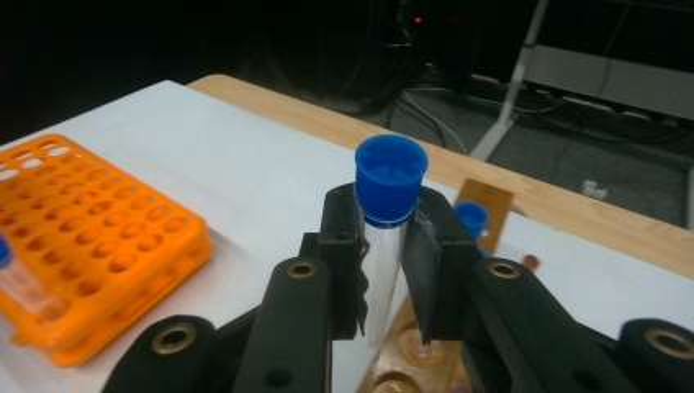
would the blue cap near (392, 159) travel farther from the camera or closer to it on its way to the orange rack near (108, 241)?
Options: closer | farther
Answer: farther
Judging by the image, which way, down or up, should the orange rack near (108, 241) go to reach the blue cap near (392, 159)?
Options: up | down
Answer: up
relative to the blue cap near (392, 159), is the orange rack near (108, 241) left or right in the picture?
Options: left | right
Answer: left
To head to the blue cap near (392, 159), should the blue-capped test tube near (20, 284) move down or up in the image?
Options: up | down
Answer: up
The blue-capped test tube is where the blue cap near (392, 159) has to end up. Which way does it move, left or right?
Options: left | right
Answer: left
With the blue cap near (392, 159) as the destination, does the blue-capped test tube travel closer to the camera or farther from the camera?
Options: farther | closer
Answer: closer
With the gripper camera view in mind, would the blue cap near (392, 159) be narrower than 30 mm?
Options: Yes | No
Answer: Yes
